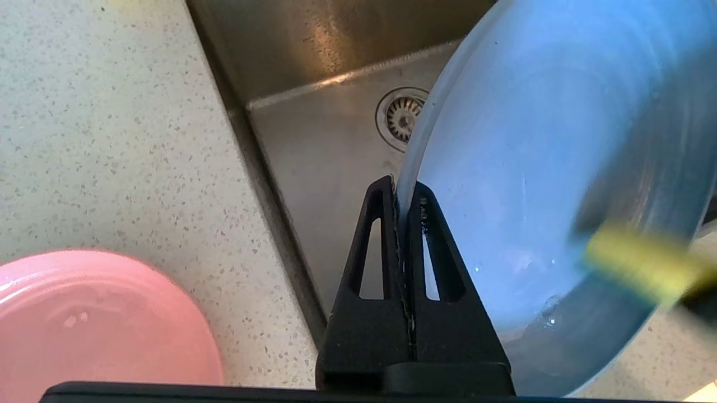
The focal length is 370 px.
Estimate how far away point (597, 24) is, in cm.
14.7
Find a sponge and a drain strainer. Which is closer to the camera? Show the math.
Sponge: pixel (638, 263), depth ~ 19.6 cm
Drain strainer: pixel (400, 114), depth ~ 59.1 cm
Depths: 19.6 < 59.1
Closer: sponge
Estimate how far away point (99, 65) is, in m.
0.310
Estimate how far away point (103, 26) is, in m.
0.321
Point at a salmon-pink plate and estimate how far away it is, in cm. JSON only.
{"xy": [101, 324], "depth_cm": 24.9}
